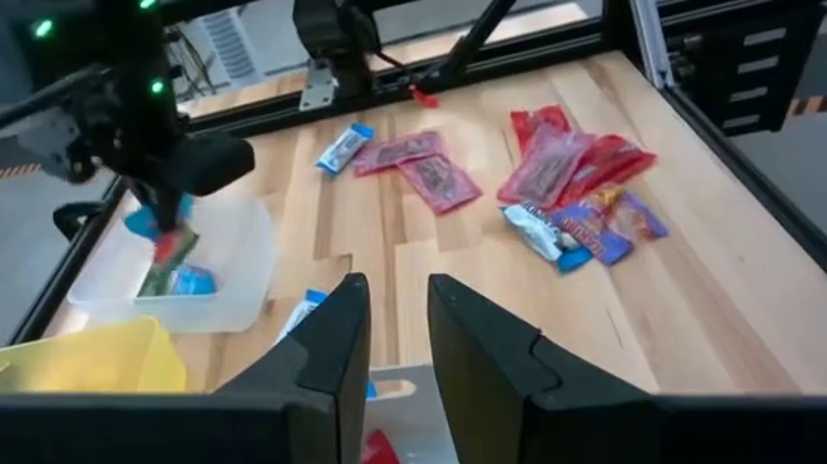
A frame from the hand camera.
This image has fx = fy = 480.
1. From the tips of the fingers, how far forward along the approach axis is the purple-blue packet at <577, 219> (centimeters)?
approx. 30.6 cm
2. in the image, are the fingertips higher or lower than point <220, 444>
higher
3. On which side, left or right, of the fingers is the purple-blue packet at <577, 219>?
right
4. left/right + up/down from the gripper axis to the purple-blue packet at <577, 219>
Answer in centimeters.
18.8 cm right / 9.9 cm down
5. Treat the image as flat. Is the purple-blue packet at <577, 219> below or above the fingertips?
above
